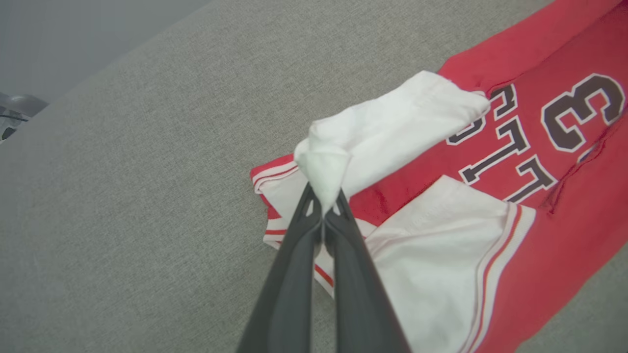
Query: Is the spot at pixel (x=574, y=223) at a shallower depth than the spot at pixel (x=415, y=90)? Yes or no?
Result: No.
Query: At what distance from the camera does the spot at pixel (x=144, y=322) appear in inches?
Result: 6.8 inches.
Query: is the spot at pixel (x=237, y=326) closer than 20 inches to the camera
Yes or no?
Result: Yes.
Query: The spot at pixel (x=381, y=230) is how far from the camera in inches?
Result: 6.7 inches.
